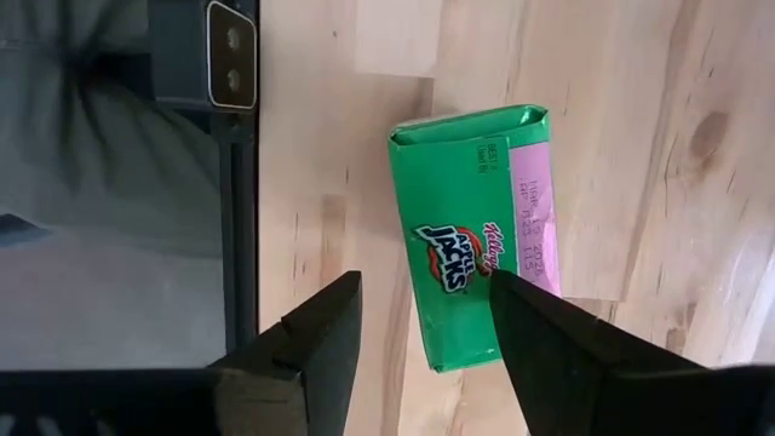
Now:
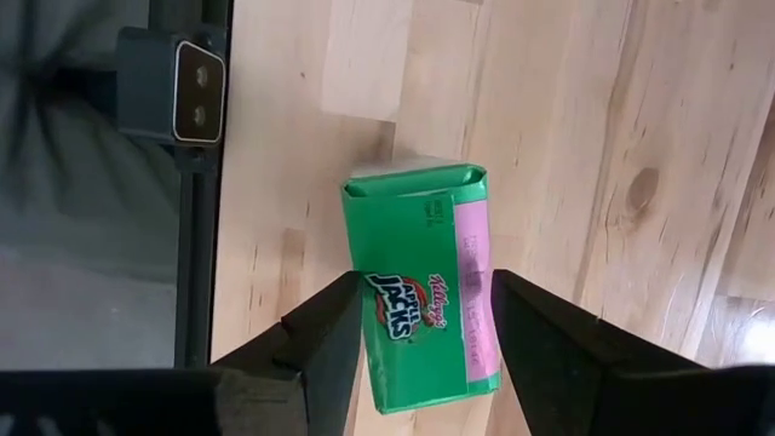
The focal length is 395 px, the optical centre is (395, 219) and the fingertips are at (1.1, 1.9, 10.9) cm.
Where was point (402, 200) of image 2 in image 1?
[454, 146]
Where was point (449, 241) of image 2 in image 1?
[505, 188]
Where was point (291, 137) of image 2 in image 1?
[326, 100]
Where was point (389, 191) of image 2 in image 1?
[439, 138]
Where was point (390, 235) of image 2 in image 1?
[441, 187]
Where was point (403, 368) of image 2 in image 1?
[458, 322]
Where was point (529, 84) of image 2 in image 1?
[578, 26]
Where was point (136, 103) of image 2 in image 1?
[170, 72]
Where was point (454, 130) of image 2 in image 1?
[496, 83]
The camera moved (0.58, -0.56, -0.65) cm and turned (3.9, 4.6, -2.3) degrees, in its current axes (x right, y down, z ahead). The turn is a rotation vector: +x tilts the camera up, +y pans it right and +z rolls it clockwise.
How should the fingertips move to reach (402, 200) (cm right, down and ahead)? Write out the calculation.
Match in image 1: (454, 146)
Lens distortion: small
With the camera's turn undone = (454, 146) rotated by (-3.9, -4.6, 2.3) degrees = (424, 176)
Shift in y = 176 - 200 = -24 px
Pixels from centre = 176 - 219 = -43 px
Depth = (focal length * move down - pixels from centre * move ahead) / shift = (395 * (-0.56) - (-43) * (-0.65)) / (-24) = (-221.2 - 27.95) / (-24) = -249.15 / (-24) = 10.4 cm
Right of the camera = (x - centre x) * depth / focal length = (402 - 395) * 10.4 / 395 = 0.2 cm
Down from the camera = (y - centre y) * depth / focal length = (200 - 219) * 10.4 / 395 = -0.5 cm
From the fingertips = (right, down, depth) - fingertips = (0.2, -0.5, 10.4) - (1.1, 1.9, 10.9) = (-0.9, -2.4, -0.5) cm
Would closing now pinch that exact spot? no
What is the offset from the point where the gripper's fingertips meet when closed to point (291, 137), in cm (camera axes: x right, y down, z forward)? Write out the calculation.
Match in image 1: (326, 100)
Lens distortion: small
With the camera's turn undone = (326, 100) rotated by (-3.9, -4.6, 2.3) degrees = (299, 124)
Shift in y = 124 - 137 = -13 px
Pixels from centre = 124 - 219 = -95 px
Depth = (focal length * move down - pixels from centre * move ahead) / shift = (395 * (-0.56) - (-95) * (-0.65)) / (-13) = (-221.2 - 61.75) / (-13) = -282.95 / (-13) = 21.8 cm
Right of the camera = (x - centre x) * depth / focal length = (291 - 395) * 21.8 / 395 = -5.7 cm
Down from the camera = (y - centre y) * depth / focal length = (137 - 219) * 21.8 / 395 = -4.5 cm
From the fingertips = (right, down, depth) - fingertips = (-5.7, -4.5, 21.8) - (1.1, 1.9, 10.9) = (-6.8, -6.4, 10.9) cm
Would closing now pinch that exact spot? no
